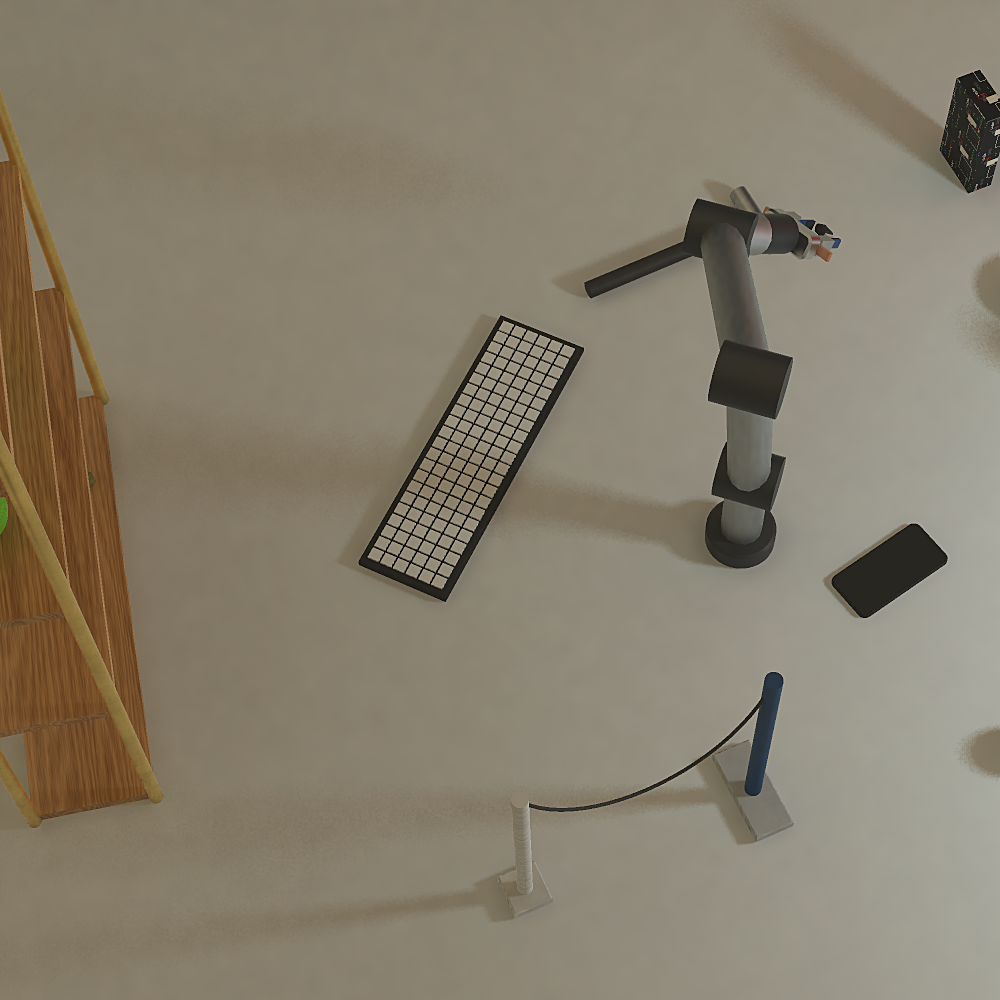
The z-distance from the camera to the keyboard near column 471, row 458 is 3.0 meters.
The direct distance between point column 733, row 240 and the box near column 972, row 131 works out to 0.6 meters.
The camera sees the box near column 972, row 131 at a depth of 3.1 meters.
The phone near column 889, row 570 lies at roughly 2.9 meters from the camera.
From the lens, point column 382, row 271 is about 3.2 meters away.
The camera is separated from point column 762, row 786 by 2.8 meters.
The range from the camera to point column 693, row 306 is 3.1 meters.
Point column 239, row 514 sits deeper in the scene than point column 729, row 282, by 0.4 meters.
